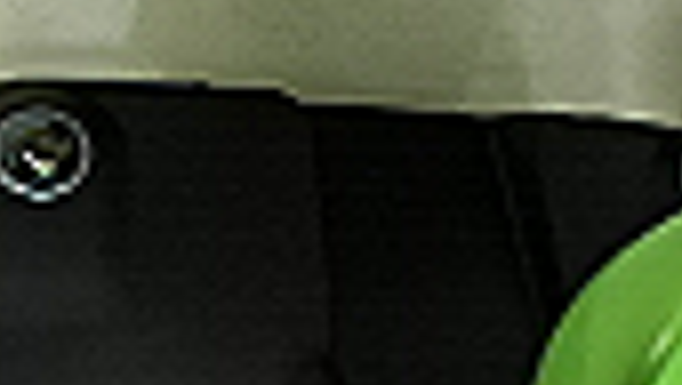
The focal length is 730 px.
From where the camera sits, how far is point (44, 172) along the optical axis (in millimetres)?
446

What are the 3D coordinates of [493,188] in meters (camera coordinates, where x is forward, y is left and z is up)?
(0.607, -0.129, 0.004)

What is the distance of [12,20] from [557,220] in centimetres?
57.0

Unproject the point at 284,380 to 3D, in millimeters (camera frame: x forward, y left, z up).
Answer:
(452, 33, -115)

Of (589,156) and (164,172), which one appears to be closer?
(164,172)

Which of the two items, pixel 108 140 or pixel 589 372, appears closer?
pixel 589 372

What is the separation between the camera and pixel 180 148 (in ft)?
1.584

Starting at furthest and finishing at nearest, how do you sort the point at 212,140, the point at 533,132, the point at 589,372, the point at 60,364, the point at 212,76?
the point at 212,76, the point at 533,132, the point at 212,140, the point at 60,364, the point at 589,372

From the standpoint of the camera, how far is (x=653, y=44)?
1.076 meters

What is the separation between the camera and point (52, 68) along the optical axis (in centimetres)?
76.0

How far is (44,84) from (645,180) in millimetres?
482

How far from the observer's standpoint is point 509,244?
0.589m

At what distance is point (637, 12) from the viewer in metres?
1.075

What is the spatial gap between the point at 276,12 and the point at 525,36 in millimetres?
353

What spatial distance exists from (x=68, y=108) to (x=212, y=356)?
17.6 centimetres

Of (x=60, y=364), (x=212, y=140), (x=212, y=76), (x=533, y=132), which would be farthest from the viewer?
(x=212, y=76)

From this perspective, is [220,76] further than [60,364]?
Yes

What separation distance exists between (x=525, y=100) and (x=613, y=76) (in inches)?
6.73

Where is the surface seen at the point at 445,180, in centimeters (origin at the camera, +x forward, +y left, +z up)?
(59.6, -8.7, 1.0)

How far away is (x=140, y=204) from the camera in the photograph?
0.465m

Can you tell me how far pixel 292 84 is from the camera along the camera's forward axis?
84.9cm

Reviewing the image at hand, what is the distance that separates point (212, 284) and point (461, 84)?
1.849 feet

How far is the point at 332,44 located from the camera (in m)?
0.879
